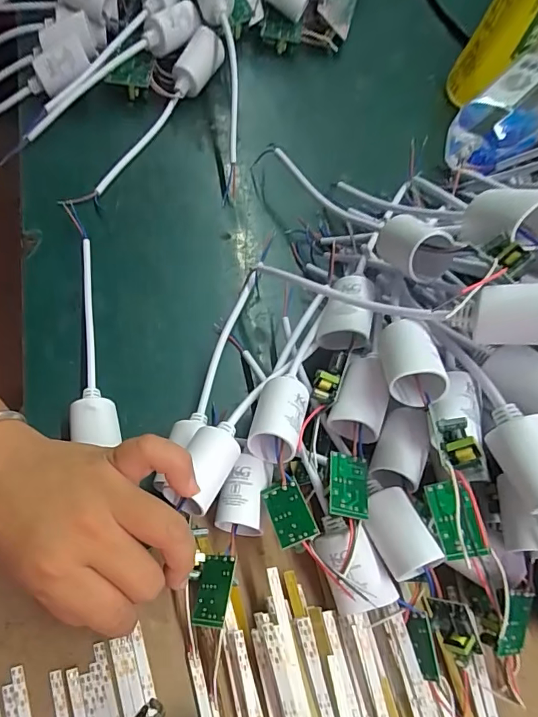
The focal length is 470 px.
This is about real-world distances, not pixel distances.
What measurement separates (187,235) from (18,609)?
0.983 feet

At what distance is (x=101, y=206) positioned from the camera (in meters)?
0.391

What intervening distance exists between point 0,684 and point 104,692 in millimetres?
55

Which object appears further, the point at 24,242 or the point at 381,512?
the point at 24,242

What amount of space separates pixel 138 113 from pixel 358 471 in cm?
38.2

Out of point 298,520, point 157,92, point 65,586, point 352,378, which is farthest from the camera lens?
point 157,92

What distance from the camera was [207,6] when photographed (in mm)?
470

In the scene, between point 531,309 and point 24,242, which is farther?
point 24,242

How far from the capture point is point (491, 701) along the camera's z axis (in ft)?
0.818

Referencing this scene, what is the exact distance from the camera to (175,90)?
0.468 m

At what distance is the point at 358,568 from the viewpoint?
23.8 centimetres

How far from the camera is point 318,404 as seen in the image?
0.938ft

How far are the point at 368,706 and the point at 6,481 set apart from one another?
218 millimetres

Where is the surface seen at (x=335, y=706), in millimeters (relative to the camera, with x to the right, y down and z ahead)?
(35, 178, 213)

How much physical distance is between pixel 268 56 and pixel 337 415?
16.35 inches

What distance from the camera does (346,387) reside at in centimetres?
28.5

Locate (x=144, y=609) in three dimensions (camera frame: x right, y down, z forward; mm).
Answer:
(-68, 139, 227)

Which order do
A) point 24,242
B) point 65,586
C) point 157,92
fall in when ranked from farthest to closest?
point 157,92 > point 24,242 > point 65,586

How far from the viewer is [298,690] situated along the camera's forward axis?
213 millimetres

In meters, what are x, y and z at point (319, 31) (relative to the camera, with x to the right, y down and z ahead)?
(0.038, -0.304, 0.553)

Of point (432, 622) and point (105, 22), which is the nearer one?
point (432, 622)

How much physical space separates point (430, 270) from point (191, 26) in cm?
32.7

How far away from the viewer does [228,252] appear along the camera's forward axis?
1.281ft
